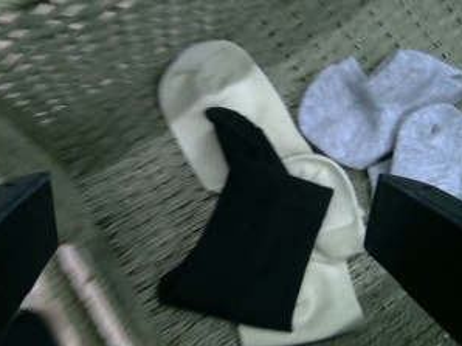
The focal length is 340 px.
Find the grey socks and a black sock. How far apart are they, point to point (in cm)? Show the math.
Grey socks: pixel (394, 117), depth ≈ 21.9 cm
Black sock: pixel (255, 225), depth ≈ 20.0 cm
Gap in the image plane ≈ 11.8 cm
Depth gap = 21.9 − 20.0 = 1.9 cm
Straight-line distance = √(gap in the image plane² + depth gap²) = √(11.8² + 1.9²) = 12.0 cm
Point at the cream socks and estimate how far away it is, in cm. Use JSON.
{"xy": [224, 76], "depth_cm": 24.0}
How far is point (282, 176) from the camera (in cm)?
19.8
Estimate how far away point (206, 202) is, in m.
0.239
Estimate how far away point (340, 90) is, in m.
0.237
